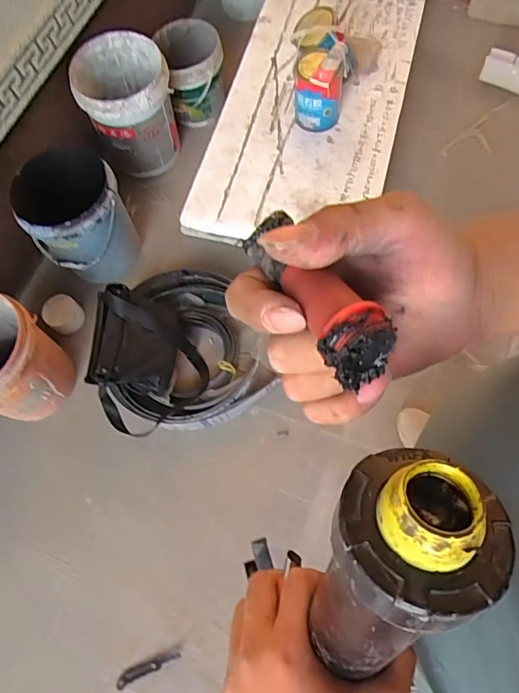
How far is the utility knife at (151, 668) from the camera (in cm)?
125.4
